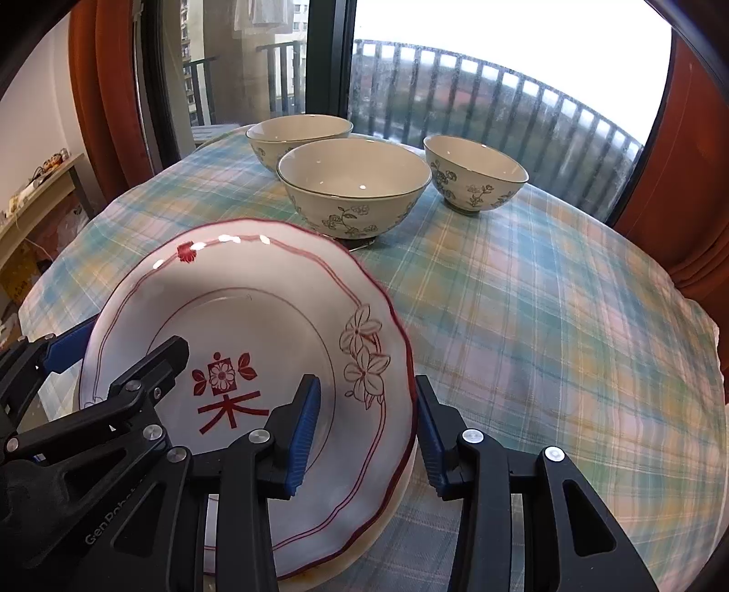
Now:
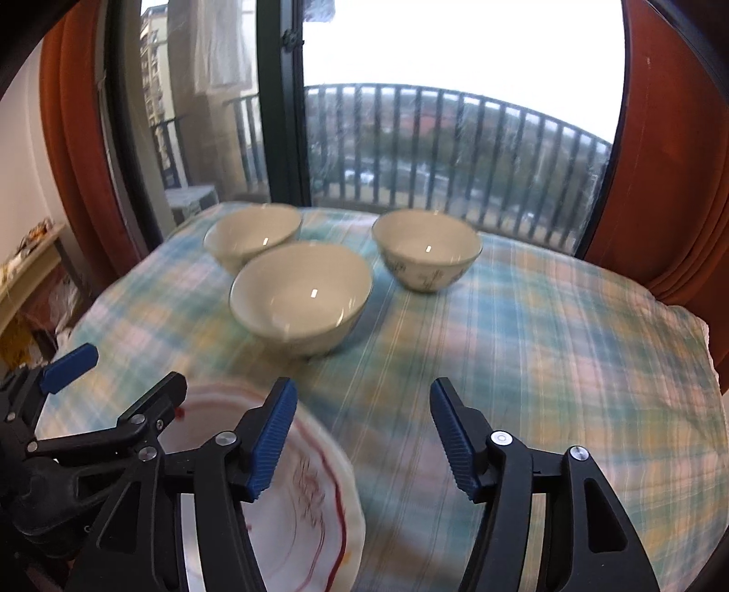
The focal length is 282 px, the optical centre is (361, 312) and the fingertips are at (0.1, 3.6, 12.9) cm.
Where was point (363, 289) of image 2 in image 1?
[421, 178]
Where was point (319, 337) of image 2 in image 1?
[375, 205]
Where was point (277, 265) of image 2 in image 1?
[330, 151]
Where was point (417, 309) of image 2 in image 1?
[460, 226]
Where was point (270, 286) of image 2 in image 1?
[321, 169]
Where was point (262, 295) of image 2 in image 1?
[311, 176]
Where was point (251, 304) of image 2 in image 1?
[301, 179]
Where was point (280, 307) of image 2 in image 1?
[329, 188]
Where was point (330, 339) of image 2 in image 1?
[385, 210]
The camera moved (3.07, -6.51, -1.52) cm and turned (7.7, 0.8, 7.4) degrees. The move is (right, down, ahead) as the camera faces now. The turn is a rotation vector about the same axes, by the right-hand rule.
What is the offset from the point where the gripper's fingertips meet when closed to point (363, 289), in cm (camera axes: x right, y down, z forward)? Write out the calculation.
Same point in image 1: (421, 178)
Lens distortion: too large to triangulate
Estimated depth ≈ 23.6 cm
Right of the camera = (x − centre x) × depth / focal length = (363 − 361) × 23.6 / 282 = 0.2 cm
Down from the camera = (y − centre y) × depth / focal length = (289 − 312) × 23.6 / 282 = -1.9 cm
Offset = (right, down, depth) − fingertips = (0.2, -1.9, 23.6) − (0.1, 3.6, 12.9) = (0.1, -5.5, 10.7) cm
Would the fingertips close on that exact spot? no
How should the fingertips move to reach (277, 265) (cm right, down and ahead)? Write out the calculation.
Same point in image 1: (330, 151)
Lens distortion: too large to triangulate
Estimated depth ≈ 26.9 cm
Right of the camera ≈ -8.3 cm
Down from the camera ≈ -4.6 cm
Offset = (right, down, depth) − fingertips = (-8.3, -4.6, 26.9) − (0.1, 3.6, 12.9) = (-8.4, -8.2, 14.0) cm
Would the fingertips close on that exact spot? no
